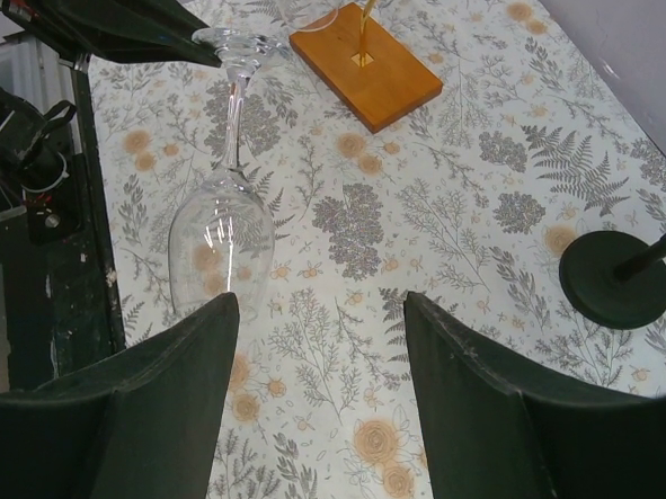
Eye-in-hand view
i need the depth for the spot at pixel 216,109 ~25.0 inches.
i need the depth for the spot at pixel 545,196 ~21.7 inches.
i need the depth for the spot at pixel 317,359 ~19.2 inches.
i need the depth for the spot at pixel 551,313 ~19.4 inches.
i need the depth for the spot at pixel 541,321 ~19.3 inches.
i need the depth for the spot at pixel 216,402 ~4.7 inches.
